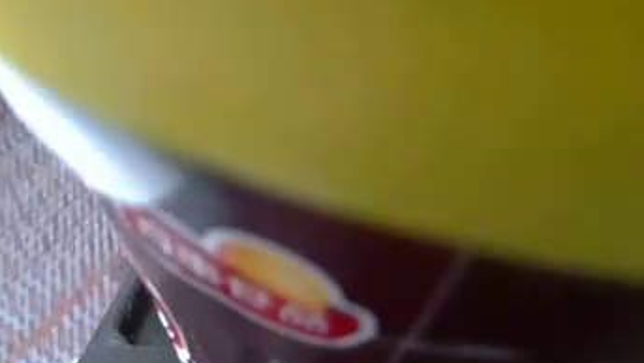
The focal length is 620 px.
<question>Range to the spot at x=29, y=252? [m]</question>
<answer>0.516m</answer>
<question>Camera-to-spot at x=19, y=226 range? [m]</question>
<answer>0.530m</answer>
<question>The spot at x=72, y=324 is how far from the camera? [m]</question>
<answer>0.480m</answer>
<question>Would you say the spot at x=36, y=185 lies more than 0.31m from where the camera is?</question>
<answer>Yes</answer>
